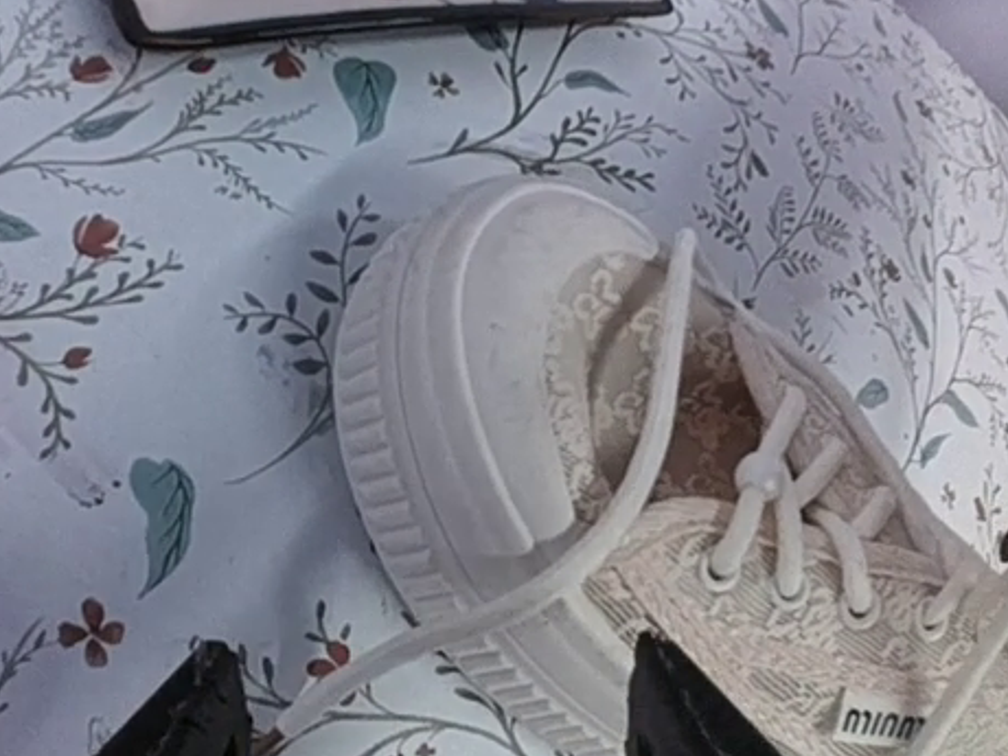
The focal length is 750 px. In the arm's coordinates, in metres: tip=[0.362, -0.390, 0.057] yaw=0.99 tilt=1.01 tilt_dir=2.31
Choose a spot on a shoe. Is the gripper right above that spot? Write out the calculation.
Shoe: at (597, 459)
Spot straight below the gripper: (342, 680)
Error right in the picture ≈ 0.032 m
Error up in the picture ≈ 0.037 m
Picture right, in the arm's axes = (cos(yaw), sin(yaw)) = (cos(0.99), sin(0.99)) = (0.549, 0.836)
Picture up, in the arm's axes = (-sin(yaw), cos(yaw)) = (-0.836, 0.549)
Move = error right × picture right + error up × picture up = 0.032 × (0.549, 0.836) + 0.037 × (-0.836, 0.549) = (-0.013, 0.047) m
Target = tip + move = (0.362, -0.390) + (-0.013, 0.047) = (0.349, -0.343) m
Length of the move = √((-0.013)² + 0.047²) = 0.049 m
Lined up (within 0.02 m)? 0.049 ≥ 0.02, so no
